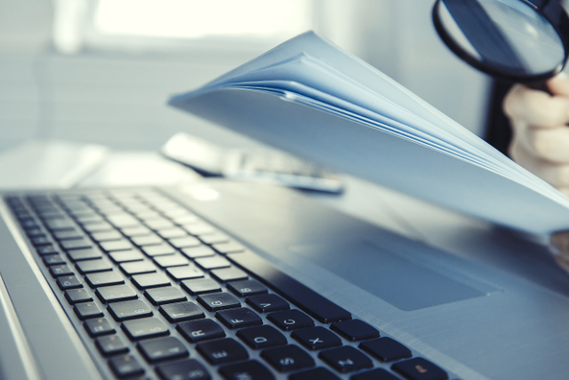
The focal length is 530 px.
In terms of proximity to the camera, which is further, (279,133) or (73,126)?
(73,126)

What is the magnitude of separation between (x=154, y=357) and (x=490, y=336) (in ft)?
0.64

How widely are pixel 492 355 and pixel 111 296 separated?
0.23m

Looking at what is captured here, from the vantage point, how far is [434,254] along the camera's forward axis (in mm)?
498

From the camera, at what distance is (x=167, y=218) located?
551 millimetres

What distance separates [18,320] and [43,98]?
1958 millimetres

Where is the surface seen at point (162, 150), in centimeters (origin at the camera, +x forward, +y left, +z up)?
(101, 23, 7)

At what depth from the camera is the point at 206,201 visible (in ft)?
2.09

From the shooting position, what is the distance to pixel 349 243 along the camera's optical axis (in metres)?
0.51

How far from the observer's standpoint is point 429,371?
26cm

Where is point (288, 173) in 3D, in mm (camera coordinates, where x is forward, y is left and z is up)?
(832, -7, 26)

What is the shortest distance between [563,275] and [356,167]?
9.1 inches

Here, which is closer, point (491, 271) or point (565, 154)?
point (491, 271)

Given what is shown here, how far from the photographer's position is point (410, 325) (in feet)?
1.06

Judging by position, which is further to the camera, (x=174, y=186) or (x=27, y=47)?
(x=27, y=47)

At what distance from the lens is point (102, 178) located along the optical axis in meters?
0.85

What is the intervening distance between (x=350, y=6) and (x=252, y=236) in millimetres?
1811

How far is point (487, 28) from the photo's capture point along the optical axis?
467 millimetres

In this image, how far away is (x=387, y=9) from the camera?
83.8 inches

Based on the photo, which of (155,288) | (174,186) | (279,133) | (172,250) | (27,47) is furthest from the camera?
(27,47)

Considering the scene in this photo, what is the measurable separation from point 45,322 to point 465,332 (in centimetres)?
24

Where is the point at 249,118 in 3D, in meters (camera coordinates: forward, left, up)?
(0.51, 0.03, 0.07)

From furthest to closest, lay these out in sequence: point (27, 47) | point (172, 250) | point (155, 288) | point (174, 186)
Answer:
1. point (27, 47)
2. point (174, 186)
3. point (172, 250)
4. point (155, 288)
